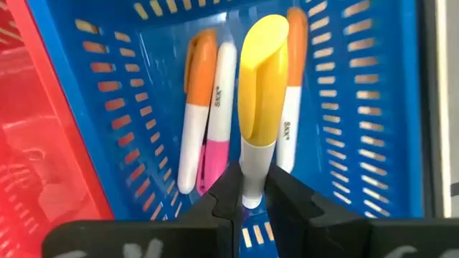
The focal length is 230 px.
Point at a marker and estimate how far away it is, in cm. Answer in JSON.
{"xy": [201, 56], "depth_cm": 11.6}
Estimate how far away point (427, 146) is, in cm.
13.7
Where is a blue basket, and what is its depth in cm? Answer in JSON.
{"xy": [359, 150], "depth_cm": 11.4}
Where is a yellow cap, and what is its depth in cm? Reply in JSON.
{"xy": [263, 70], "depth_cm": 6.0}
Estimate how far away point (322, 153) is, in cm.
14.1
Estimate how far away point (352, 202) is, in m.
0.13
